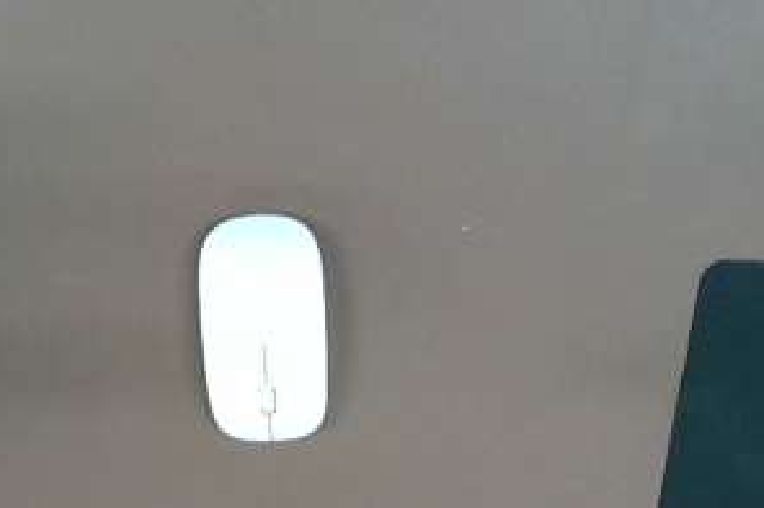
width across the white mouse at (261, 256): 5.7 centimeters.
